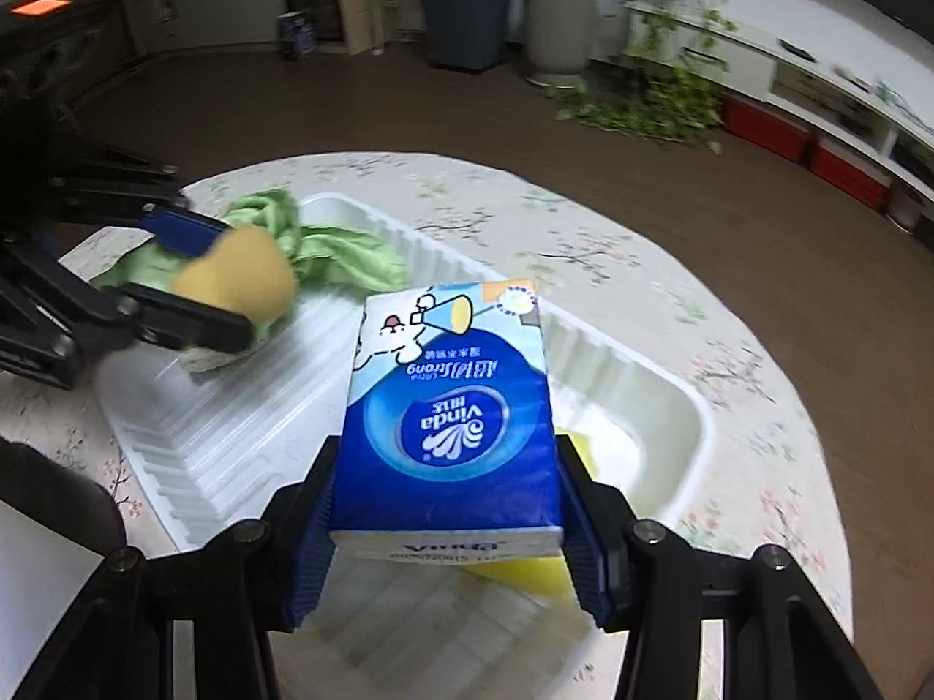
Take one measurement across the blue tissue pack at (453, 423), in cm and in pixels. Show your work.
Physical size ≈ 5.0 cm
Endpoints: (343, 429), (551, 418)
Apparent size = √((551 - 343)² + (429 - 418)²) = 208 px
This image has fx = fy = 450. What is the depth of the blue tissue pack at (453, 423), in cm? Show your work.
Distance from the camera = focal length × physical size / apparent size = 450 × 5.0 / 208 = 10.8 cm
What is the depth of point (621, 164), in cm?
118.1
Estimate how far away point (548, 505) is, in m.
0.089
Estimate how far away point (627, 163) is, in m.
1.183
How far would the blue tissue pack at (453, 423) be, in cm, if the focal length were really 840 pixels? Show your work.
Distance from the camera = focal length × physical size / apparent size = 840 × 5.0 / 208 = 20.2 cm
